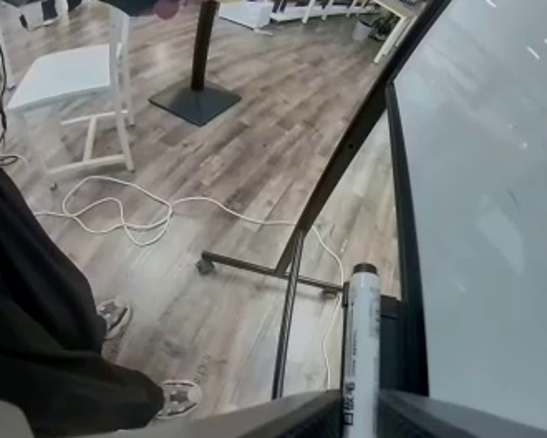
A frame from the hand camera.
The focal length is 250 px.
What distance separates the whiteboard marker near (358, 372) from the spot at pixel (217, 135) in centimeters? (Use "None" if it's out of view.)
=> 145.0 cm.
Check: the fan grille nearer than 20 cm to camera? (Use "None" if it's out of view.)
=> None
